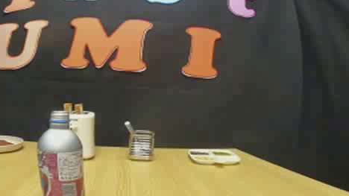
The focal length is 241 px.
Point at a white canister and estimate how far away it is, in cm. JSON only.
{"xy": [83, 131], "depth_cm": 73.6}
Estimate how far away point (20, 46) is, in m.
0.878
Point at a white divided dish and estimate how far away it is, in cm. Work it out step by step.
Location: (214, 157)
Endpoints: (189, 157), (240, 157)
Apparent size = 240 - 189 = 51 px
True size ≈ 17.7 cm
Depth = focal length × true size / apparent size = 241 × 17.7 / 51 = 83.6 cm
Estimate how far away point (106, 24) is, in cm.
93.6
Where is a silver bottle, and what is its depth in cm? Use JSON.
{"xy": [60, 165], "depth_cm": 30.5}
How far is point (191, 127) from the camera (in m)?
0.998
